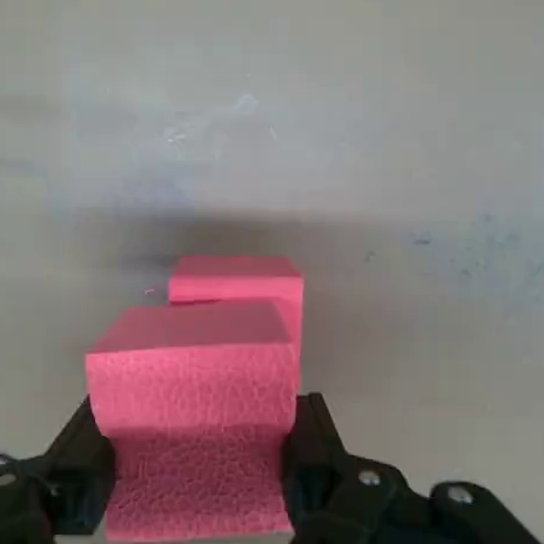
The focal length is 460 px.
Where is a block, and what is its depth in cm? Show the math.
Location: (193, 382)
Endpoints: (100, 428), (294, 414)
Size in pixels = √((294 - 100)² + (428 - 414)²) = 195 px
True size ≈ 4.9 cm
Depth = focal length × true size / size in pixels = 460 × 4.9 / 195 = 11.6 cm
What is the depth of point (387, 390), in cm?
28.0
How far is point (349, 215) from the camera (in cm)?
26.0
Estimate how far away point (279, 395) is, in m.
0.12
